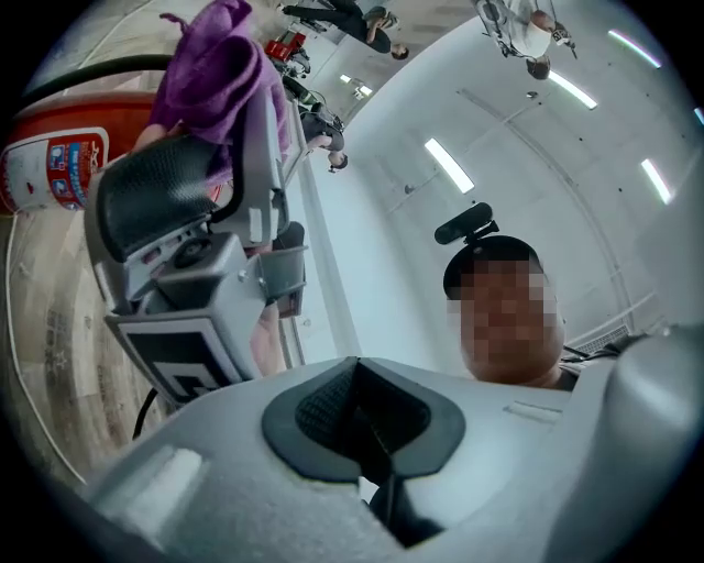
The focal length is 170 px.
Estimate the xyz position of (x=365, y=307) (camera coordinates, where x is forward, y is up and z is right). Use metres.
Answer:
(1.637, -0.297, 0.114)

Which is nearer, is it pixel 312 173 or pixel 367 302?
pixel 367 302

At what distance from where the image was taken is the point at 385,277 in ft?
6.85

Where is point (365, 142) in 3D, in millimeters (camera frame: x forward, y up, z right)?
(2929, 2839, 240)

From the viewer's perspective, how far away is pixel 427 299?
95.97 inches

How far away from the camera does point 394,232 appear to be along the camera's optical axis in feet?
9.53

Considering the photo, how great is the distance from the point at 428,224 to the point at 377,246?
1.01m

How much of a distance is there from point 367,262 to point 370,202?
142.3cm

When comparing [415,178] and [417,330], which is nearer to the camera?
[417,330]

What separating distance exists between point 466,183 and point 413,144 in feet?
5.49

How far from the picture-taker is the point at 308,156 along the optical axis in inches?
88.02

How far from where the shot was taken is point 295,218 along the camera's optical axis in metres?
1.72

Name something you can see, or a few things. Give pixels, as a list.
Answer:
- cloth (213, 77)
- red cylinder (67, 153)

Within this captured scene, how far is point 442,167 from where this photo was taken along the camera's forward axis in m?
2.00

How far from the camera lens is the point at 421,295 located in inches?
98.68

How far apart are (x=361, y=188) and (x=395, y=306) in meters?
2.22

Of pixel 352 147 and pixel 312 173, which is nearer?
pixel 312 173

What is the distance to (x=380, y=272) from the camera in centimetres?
206.1
